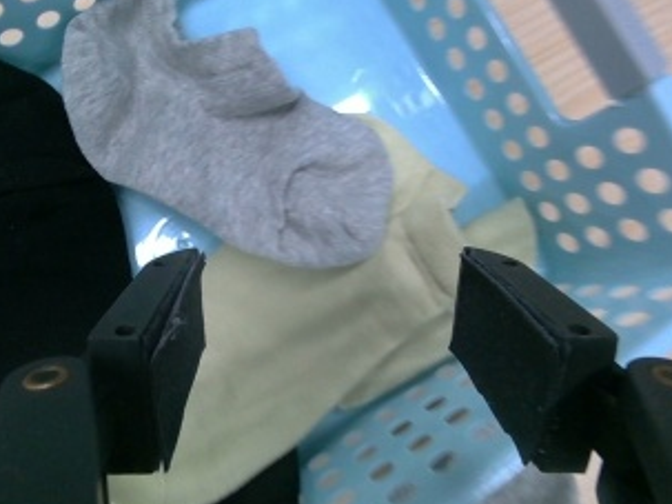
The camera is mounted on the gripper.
- Compute the norm of the vector from the grey sock at (225, 143) to the pale yellow sock at (302, 343).
(1) 8cm
(2) 4cm
- 1
- How far from the camera would you say the grey sock at (225, 143) is?
(1) 39cm
(2) 19cm
- 2
- Figure out whether pixel (114, 363) or the pale yellow sock at (302, 343) is nearer the camera.
(1) pixel (114, 363)
(2) the pale yellow sock at (302, 343)
- 1
- Pixel (542, 431) or pixel (63, 52), which one's closer?
(1) pixel (542, 431)
(2) pixel (63, 52)
- 1
- Kindly provide the distance between pixel (114, 363) and pixel (415, 63).
(1) 20cm
(2) 41cm
- 1
- How far does pixel (533, 249) lie from the point of view of this shot?
(1) 39cm
(2) 6cm
(3) 11cm
(4) 21cm
- 4
- What's the z-distance of pixel (588, 194) from the camera?
(1) 36cm
(2) 19cm
(3) 129cm
(4) 68cm
- 2
- camera to pixel (415, 63) distance pls
(1) 51cm
(2) 34cm
(3) 22cm
- 3
